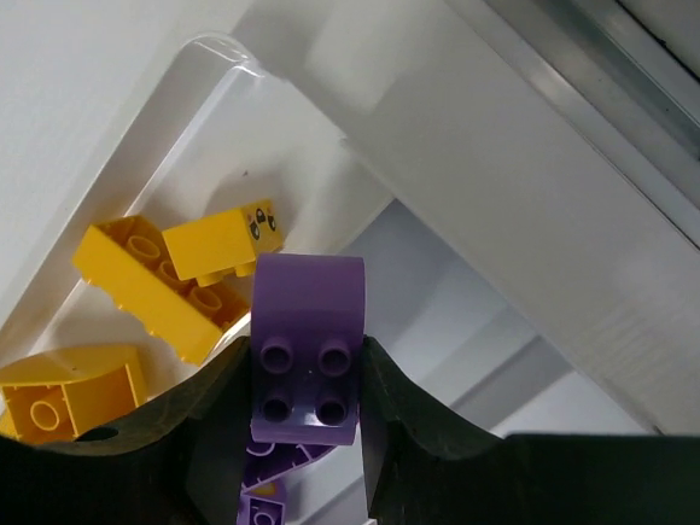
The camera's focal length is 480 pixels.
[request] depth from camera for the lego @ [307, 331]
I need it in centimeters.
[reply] 13.2 cm
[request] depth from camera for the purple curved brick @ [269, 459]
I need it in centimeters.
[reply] 17.4 cm
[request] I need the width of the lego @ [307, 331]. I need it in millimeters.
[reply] 30 mm
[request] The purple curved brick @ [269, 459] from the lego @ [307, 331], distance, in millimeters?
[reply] 68 mm
